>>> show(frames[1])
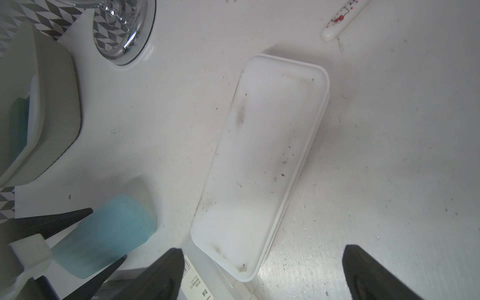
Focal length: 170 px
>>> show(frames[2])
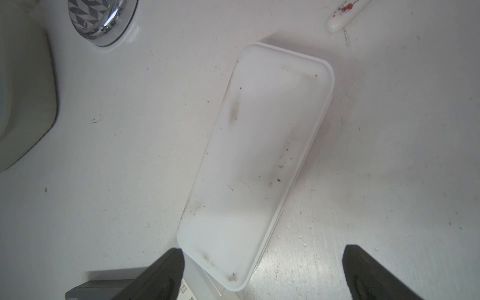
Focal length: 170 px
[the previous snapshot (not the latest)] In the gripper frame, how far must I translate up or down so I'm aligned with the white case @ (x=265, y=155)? 1.5 centimeters up
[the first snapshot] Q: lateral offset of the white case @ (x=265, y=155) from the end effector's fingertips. 1.2 centimeters to the right
